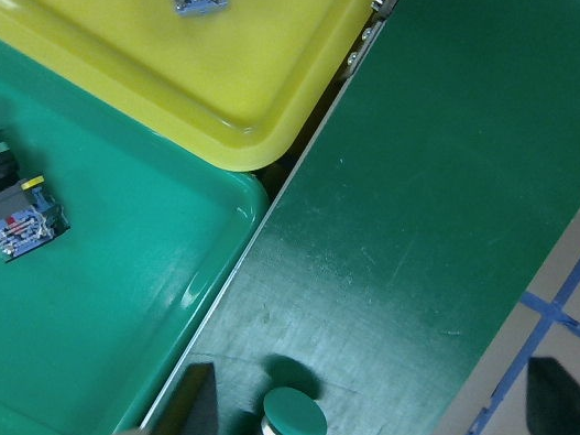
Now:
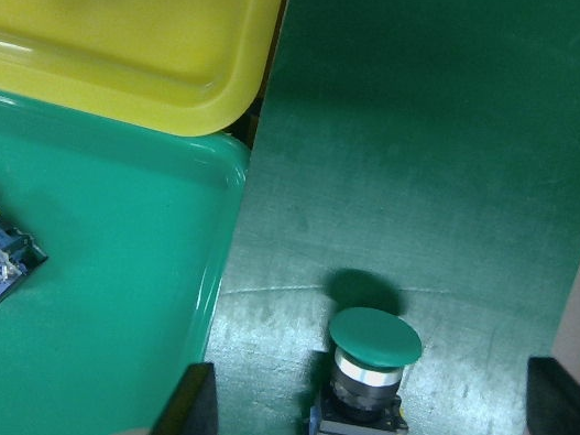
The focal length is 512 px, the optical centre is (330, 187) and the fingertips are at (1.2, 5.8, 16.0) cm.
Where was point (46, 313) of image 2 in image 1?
[54, 272]
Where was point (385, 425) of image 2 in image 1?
out of view
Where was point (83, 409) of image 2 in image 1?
[58, 359]
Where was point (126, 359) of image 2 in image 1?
[107, 328]
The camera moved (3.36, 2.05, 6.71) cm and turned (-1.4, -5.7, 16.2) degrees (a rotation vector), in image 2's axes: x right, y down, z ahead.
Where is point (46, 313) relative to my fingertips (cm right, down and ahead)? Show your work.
Same point in image 1: (54, 272)
Lens distortion: small
Without the rotation = (54, 272) rotated by (1.4, 5.7, -16.2) degrees = (148, 319)
Disparity in x = 148 - 46 = 102 px
Pixels from centre = 148 - 330 = -182 px
Depth = (focal length · move right - pixels from centre · move ahead) / disparity = (512 · 3.36 - (-182) · 6.71) / 102 = (1720.32 - (-1221.22)) / 102 = 2941.54 / 102 = 28.8 cm
Right of the camera = (x - centre x) · depth / focal length = (46 - 330) · 28.8 / 512 = -16.0 cm
Down from the camera = (y - centre y) · depth / focal length = (313 - 187) · 28.8 / 512 = 7.1 cm
Offset = (right, down, depth) - fingertips = (-16.0, 7.1, 28.8) - (1.2, 5.8, 16.0) = (-17.2, 1.3, 12.8) cm
If I closed now, would that point be between the fingertips? no
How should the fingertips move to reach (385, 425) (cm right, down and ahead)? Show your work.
Same point in image 1: out of view, so can't triangulate
Depth ≈ 21.4 cm
Right of the camera = (x - centre x) · depth / focal length = (385 - 330) · 21.4 / 512 = 2.3 cm
Down from the camera = (y - centre y) · depth / focal length = (425 - 187) · 21.4 / 512 = 9.9 cm
Offset = (right, down, depth) - fingertips = (2.3, 9.9, 21.4) - (1.2, 5.8, 16.0) = (1.1, 4.1, 5.4) cm
If I closed now, would that point be between the fingertips? no
